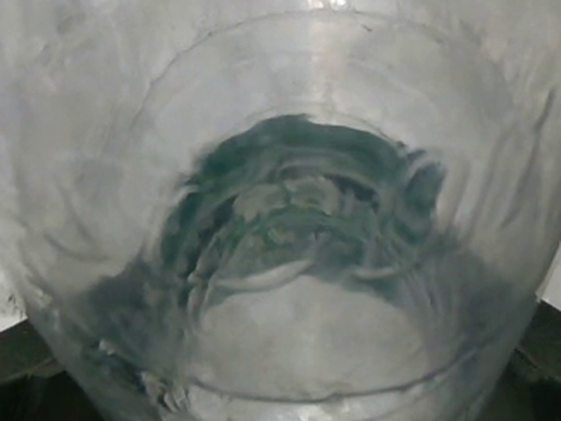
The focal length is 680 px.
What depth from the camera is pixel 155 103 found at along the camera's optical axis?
0.376 metres

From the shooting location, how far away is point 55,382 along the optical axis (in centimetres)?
7.8

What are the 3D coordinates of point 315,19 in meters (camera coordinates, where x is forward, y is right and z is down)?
(0.369, 0.020, -0.107)

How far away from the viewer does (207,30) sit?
380 mm

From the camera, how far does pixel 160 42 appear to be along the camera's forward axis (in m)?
0.386

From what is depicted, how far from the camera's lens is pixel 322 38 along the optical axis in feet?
1.200

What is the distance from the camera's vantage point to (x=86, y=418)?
0.088 meters

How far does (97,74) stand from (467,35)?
213 mm

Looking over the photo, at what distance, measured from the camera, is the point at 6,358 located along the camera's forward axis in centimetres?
8.5

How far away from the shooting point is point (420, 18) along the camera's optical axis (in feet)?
1.200

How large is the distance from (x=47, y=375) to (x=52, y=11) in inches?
14.92

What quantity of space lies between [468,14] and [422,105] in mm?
63

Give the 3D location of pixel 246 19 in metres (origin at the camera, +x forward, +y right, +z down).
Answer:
(0.376, -0.019, -0.108)

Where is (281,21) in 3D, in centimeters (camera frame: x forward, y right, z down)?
(37.2, 0.1, -10.6)

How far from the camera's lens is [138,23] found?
1.286 feet

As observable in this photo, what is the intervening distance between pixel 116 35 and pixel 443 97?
0.192m
